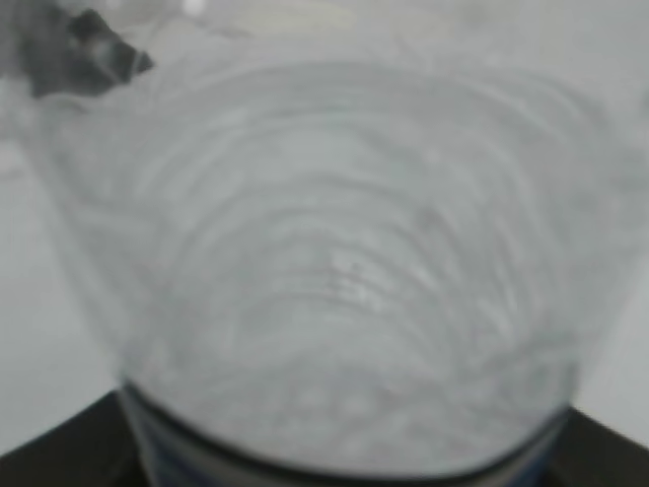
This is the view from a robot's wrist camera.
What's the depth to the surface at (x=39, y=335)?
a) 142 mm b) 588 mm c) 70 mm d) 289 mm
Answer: d
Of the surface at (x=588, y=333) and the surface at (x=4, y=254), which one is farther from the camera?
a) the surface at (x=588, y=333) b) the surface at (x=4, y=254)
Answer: b
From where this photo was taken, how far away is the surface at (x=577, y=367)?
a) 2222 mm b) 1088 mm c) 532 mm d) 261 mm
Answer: d
